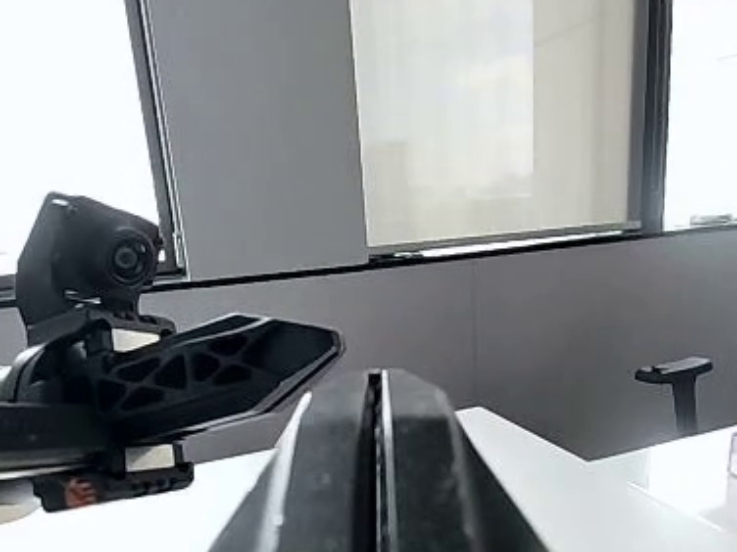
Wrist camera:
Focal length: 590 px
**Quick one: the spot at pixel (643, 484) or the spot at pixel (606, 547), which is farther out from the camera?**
the spot at pixel (643, 484)

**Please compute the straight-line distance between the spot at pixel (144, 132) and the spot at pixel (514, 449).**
113.4 centimeters

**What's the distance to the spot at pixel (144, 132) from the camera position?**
146.9 centimeters

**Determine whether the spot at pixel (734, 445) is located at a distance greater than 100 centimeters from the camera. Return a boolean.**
false

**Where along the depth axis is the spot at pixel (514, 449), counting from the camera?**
82.0 centimeters

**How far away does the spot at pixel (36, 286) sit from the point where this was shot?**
25.8 centimeters

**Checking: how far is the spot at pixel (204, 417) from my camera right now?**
21.5 centimeters

